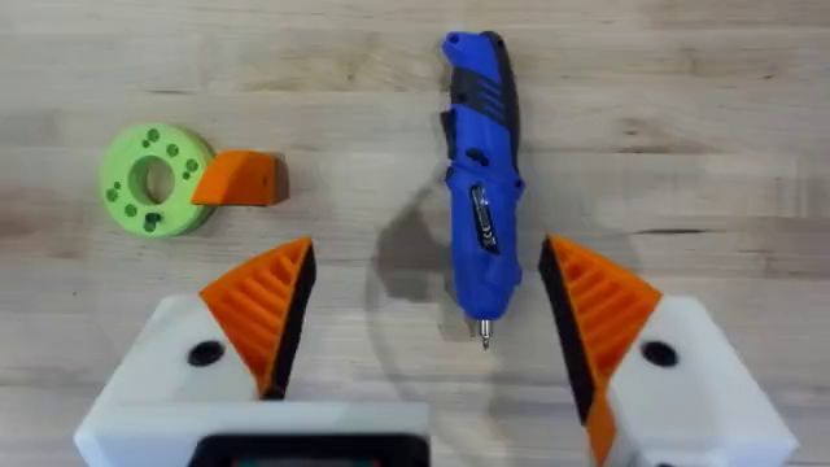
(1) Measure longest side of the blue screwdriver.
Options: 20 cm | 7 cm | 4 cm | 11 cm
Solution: 20 cm
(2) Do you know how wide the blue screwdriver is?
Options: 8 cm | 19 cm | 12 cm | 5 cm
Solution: 5 cm
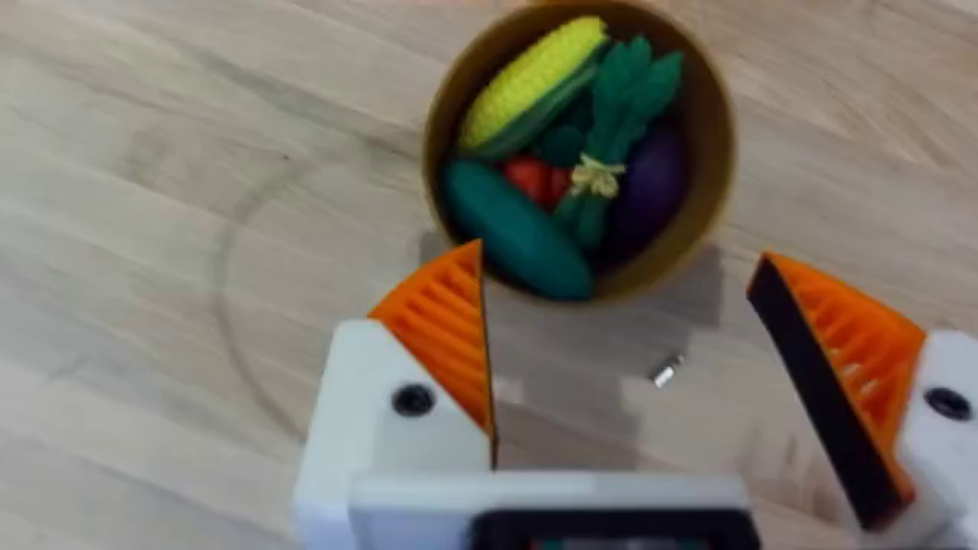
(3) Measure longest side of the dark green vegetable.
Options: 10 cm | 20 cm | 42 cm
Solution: 10 cm
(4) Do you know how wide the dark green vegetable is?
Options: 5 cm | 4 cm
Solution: 4 cm
